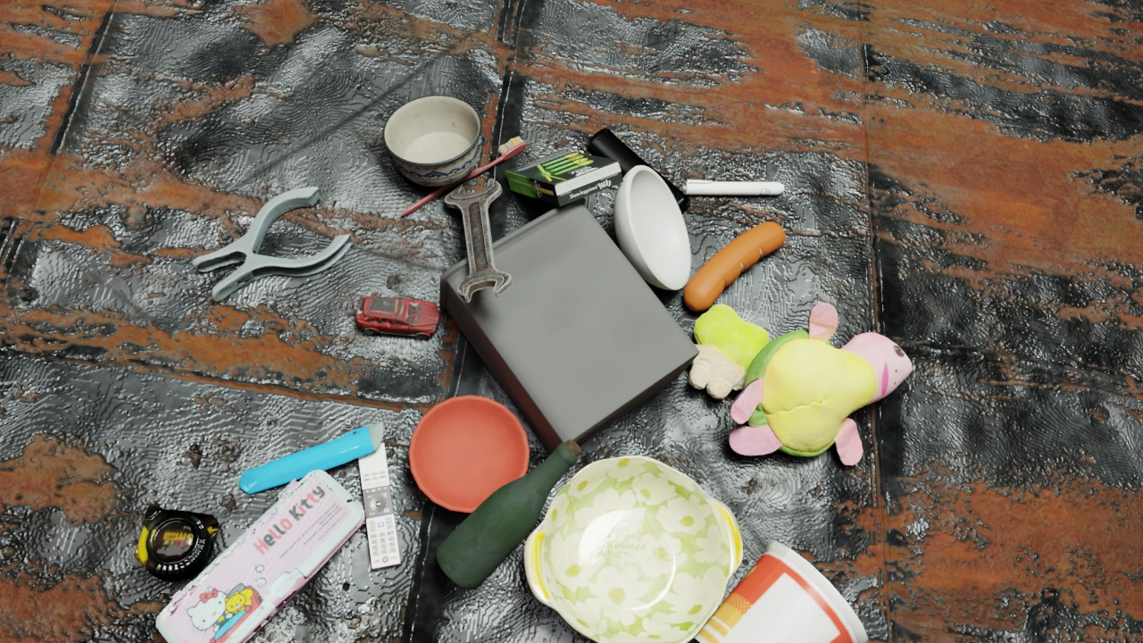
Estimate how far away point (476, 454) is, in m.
0.834
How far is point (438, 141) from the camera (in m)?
0.943
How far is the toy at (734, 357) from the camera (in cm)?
93.2
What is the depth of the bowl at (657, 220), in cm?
95.2
